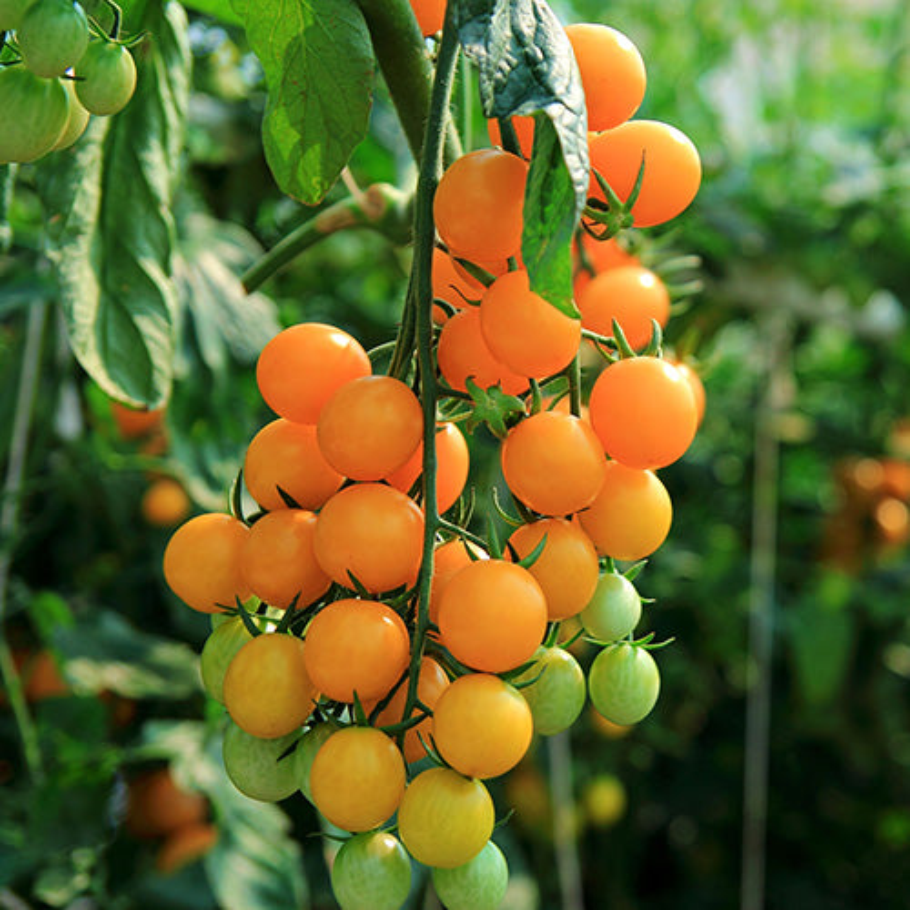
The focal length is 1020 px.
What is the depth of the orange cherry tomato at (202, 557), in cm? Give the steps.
Endpoints: (209, 513), (209, 613)
Actual span: about 3.2 cm
Span in pixels = 613 - 513 = 100 px
Depth = focal length * actual span / span in pixels = 1020 * 3.2 / 100 = 32.6 cm
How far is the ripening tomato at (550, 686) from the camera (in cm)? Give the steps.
Endpoints: (552, 647), (552, 736)
Actual span: about 2.8 cm
Span in pixels = 736 - 647 = 89 px
Depth = focal length * actual span / span in pixels = 1020 * 2.8 / 89 = 32.1 cm
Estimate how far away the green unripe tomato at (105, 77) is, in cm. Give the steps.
Endpoints: (105, 40), (105, 116)
Actual span: about 2.2 cm
Span in pixels = 116 - 40 = 76 px
Depth = focal length * actual span / span in pixels = 1020 * 2.2 / 76 = 29.5 cm
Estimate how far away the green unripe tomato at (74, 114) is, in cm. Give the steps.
Endpoints: (69, 78), (61, 150)
Actual span: about 2.4 cm
Span in pixels = sqrt((69 - 61)^2 + (150 - 78)^2) = 72 px
Depth = focal length * actual span / span in pixels = 1020 * 2.4 / 72 = 34.0 cm
